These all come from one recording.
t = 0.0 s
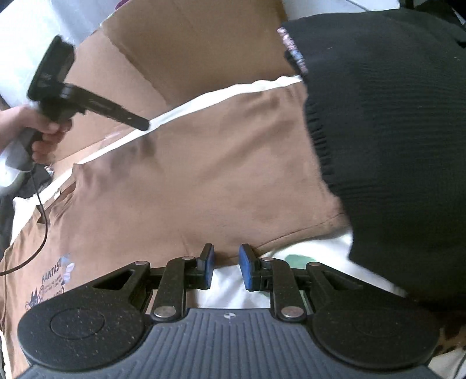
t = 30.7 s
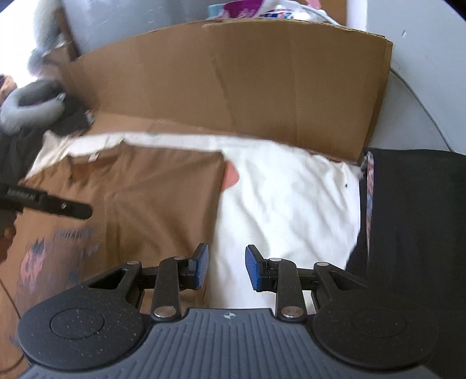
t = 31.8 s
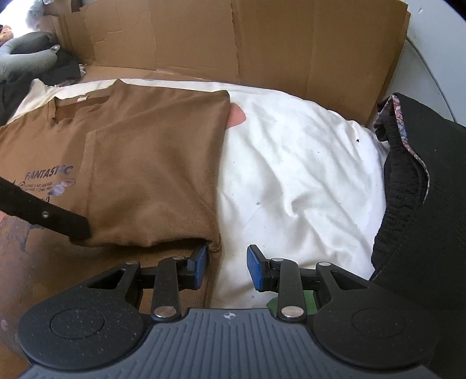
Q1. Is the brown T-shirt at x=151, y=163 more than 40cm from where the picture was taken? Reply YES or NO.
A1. NO

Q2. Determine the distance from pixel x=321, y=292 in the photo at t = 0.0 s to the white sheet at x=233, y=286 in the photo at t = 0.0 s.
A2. The straight-line distance between pixel x=321, y=292 in the photo at t = 0.0 s and the white sheet at x=233, y=286 in the photo at t = 0.0 s is 8.1cm.

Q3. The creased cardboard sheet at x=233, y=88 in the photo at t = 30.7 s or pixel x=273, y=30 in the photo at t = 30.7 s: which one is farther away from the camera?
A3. Between the creased cardboard sheet at x=233, y=88 in the photo at t = 30.7 s and pixel x=273, y=30 in the photo at t = 30.7 s, the more distant from the lens is the creased cardboard sheet at x=233, y=88 in the photo at t = 30.7 s.

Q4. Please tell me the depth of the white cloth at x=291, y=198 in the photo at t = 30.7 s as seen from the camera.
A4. As far as I can tell, the white cloth at x=291, y=198 in the photo at t = 30.7 s is 27.5cm from the camera.

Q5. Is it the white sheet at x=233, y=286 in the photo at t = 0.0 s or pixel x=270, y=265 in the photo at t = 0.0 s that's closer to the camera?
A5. Of the white sheet at x=233, y=286 in the photo at t = 0.0 s and pixel x=270, y=265 in the photo at t = 0.0 s, the shallower in depth is pixel x=270, y=265 in the photo at t = 0.0 s.

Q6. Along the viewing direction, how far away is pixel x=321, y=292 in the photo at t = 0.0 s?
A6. The estimated depth of pixel x=321, y=292 in the photo at t = 0.0 s from the camera is 6.9cm.

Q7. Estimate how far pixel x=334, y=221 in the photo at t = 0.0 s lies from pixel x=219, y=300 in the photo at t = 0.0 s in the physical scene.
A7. The distance from pixel x=219, y=300 in the photo at t = 0.0 s to pixel x=334, y=221 in the photo at t = 0.0 s is 9.5cm.

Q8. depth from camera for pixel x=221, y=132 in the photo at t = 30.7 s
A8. From the lens, pixel x=221, y=132 in the photo at t = 30.7 s is about 41.9cm away.

